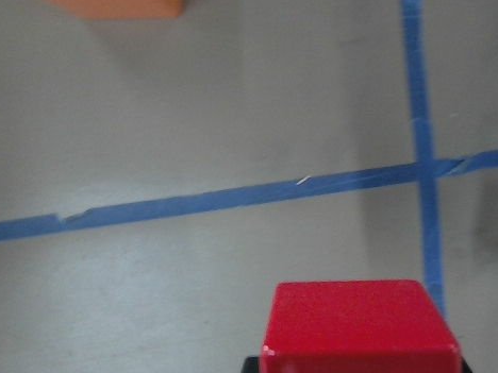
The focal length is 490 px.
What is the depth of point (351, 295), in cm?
15.5
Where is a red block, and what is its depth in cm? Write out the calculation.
Pixel: (360, 359)
Edges: (261, 369), (460, 369)
Span in the image = 460 − 261 = 199 px
Real span ≈ 5.1 cm
Distance from the camera = focal length × real span / span in the image = 490 × 5.1 / 199 = 12.6 cm
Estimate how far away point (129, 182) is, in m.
0.252
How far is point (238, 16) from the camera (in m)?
0.243
